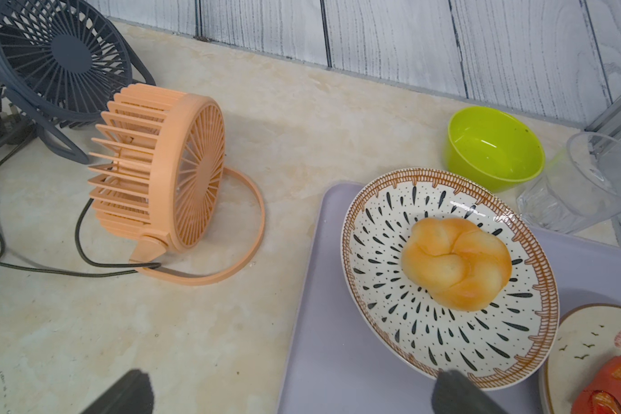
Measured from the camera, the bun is twenty-seven centimetres away.
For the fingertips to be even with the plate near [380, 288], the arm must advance seventeen centimetres.
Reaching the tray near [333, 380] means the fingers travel three centimetres to the right, fifteen centimetres down and eleven centimetres forward.
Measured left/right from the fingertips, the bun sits fourteen centimetres to the right.
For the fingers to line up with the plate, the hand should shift eight centimetres to the right.
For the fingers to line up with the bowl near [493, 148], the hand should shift twenty-six centimetres to the right.
